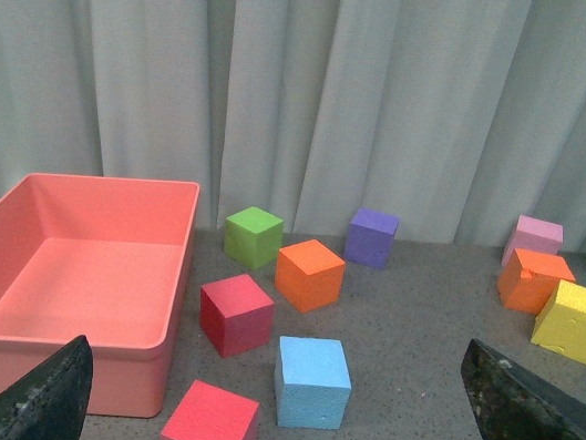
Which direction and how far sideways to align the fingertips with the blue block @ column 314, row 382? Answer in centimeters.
Right 6.1 cm
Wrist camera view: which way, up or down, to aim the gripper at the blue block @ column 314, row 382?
Down
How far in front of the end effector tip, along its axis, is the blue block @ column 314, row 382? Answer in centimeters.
20.6 cm
